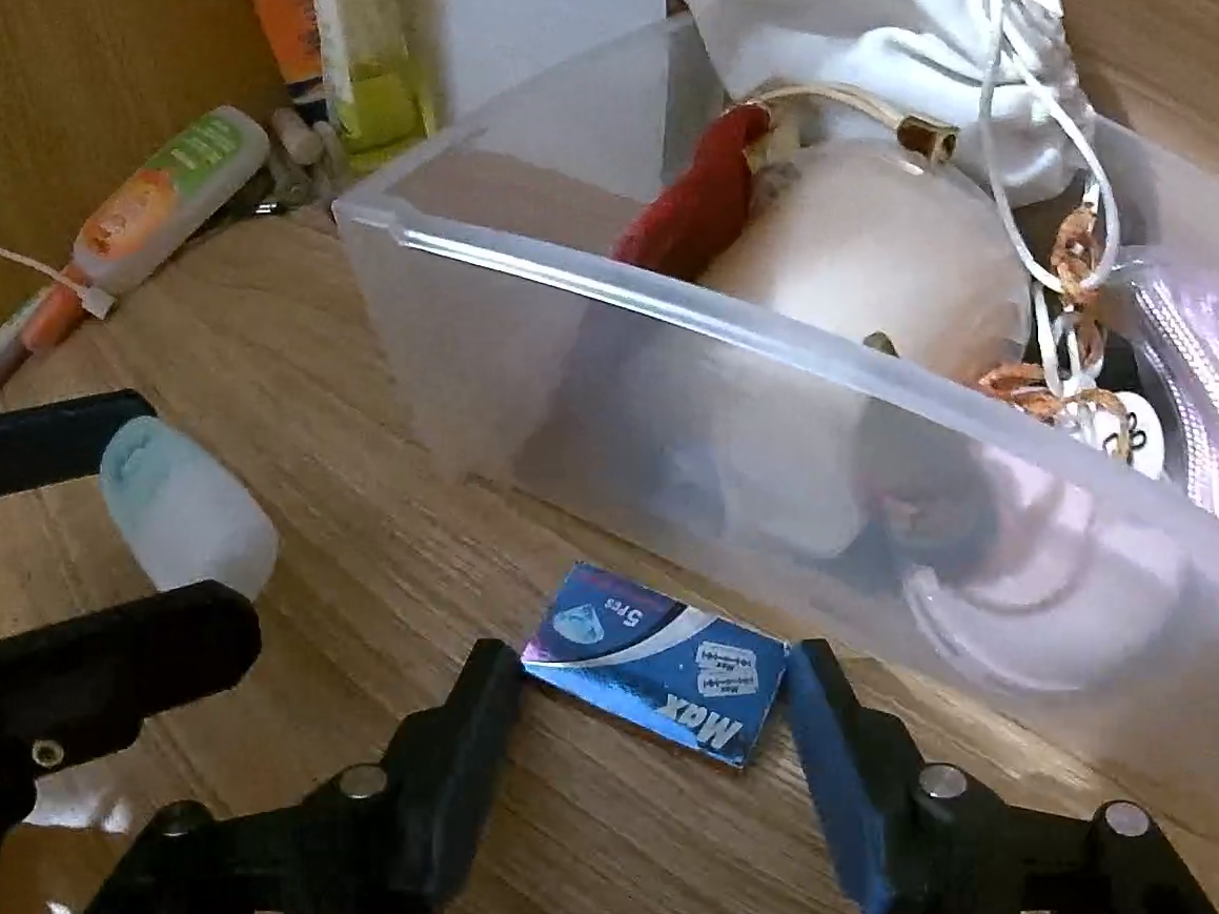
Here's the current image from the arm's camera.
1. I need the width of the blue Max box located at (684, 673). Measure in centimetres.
2.6 centimetres.
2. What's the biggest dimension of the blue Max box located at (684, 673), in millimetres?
46 millimetres.
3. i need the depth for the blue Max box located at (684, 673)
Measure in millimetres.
117 millimetres.
